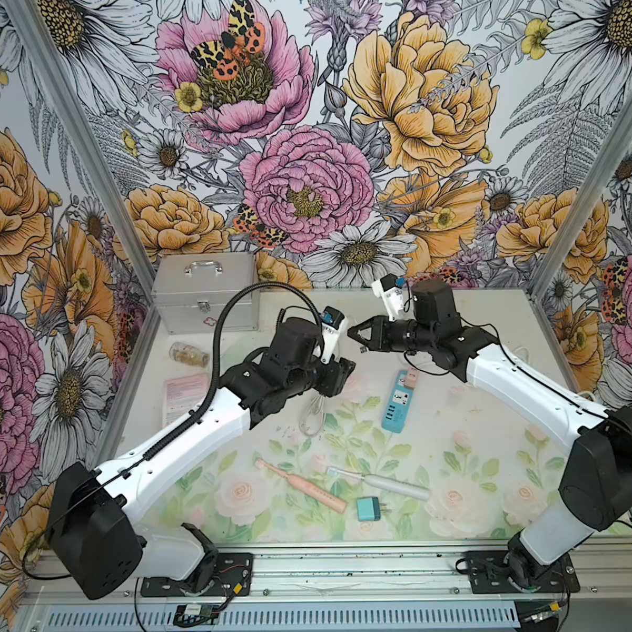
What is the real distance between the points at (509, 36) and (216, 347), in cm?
80.6
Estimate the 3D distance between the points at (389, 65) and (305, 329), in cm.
59.5
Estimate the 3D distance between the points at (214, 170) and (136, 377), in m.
0.575
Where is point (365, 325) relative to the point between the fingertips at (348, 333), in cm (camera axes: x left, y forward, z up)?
-3.1, -3.7, 1.7
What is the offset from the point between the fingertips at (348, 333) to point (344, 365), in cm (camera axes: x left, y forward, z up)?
1.3, -11.1, -5.4
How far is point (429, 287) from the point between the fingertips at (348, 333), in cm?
21.3
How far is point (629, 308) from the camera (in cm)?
89.9
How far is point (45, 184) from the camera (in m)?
0.787
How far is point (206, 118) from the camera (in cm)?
88.2
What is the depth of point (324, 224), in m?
1.094
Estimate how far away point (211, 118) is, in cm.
87.8
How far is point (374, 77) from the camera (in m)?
0.824
